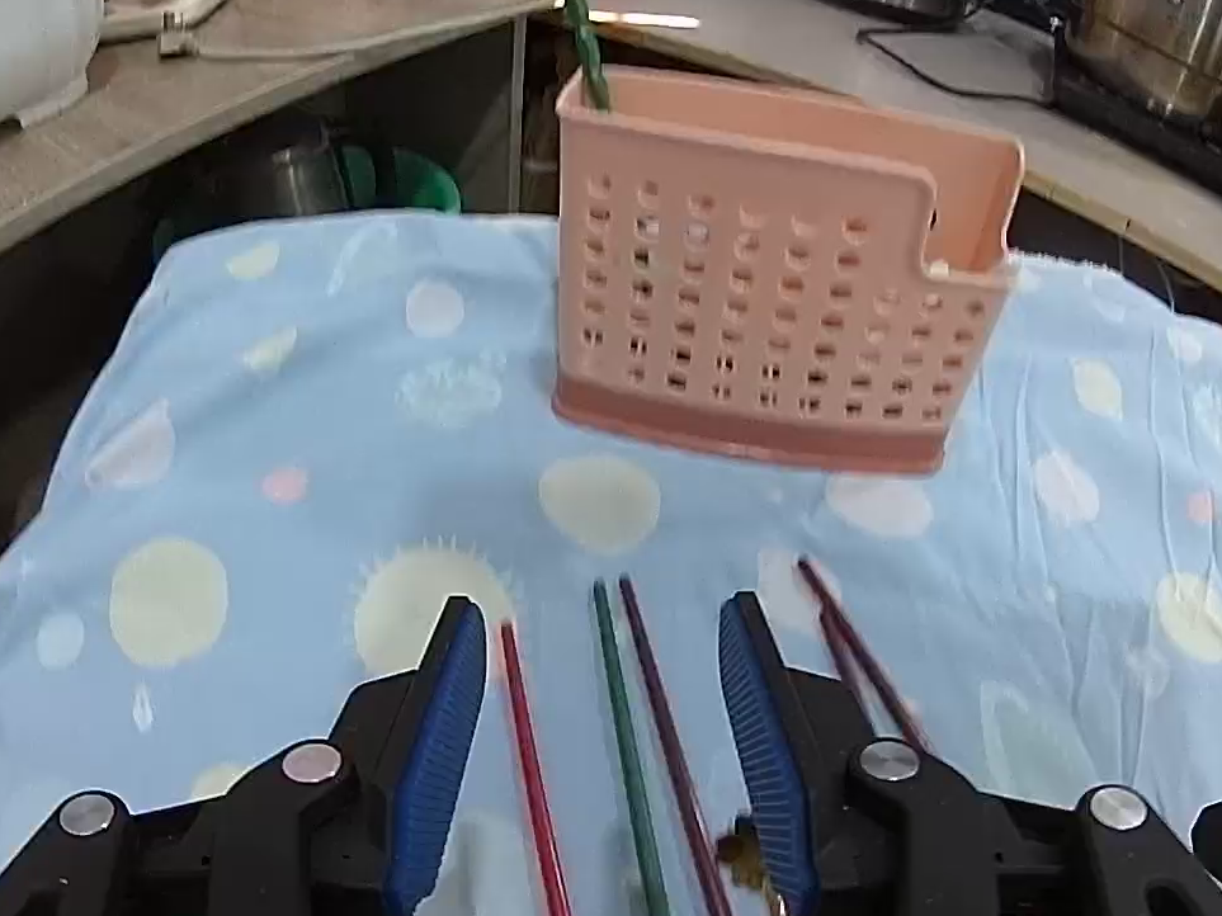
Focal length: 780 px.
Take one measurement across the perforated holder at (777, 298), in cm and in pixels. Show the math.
Actual size ≈ 16.0 cm
Edges: (742, 456), (800, 91)
Apparent size = √((800 − 742)² + (456 − 91)²) = 370 px
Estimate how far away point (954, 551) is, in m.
0.309
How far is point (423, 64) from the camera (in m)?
0.813
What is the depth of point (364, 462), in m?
0.322
